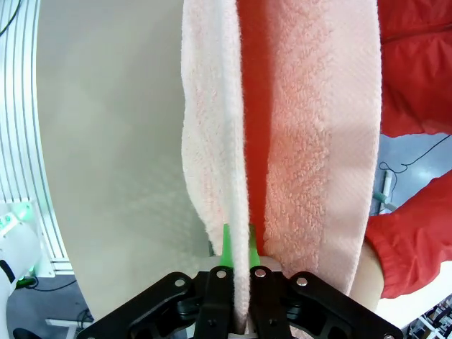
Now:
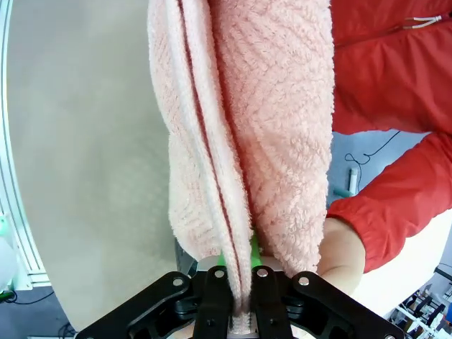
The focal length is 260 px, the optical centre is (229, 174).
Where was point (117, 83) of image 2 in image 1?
[155, 71]
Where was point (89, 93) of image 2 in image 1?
[125, 80]
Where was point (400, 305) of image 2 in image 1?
[422, 315]
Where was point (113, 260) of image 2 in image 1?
[141, 255]
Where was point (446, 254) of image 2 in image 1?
out of view
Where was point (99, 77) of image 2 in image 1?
[136, 64]
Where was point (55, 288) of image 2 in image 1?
[77, 278]
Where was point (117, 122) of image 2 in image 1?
[154, 112]
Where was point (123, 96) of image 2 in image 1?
[162, 84]
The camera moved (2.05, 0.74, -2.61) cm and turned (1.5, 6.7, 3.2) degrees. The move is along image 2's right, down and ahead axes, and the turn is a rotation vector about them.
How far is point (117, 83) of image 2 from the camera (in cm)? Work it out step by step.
In image 1: (155, 71)
Lens distortion: too large to triangulate
Depth ≈ 43.5 cm
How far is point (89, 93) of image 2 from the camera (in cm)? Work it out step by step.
In image 1: (125, 80)
Lens distortion: too large to triangulate
Depth ≈ 42.0 cm
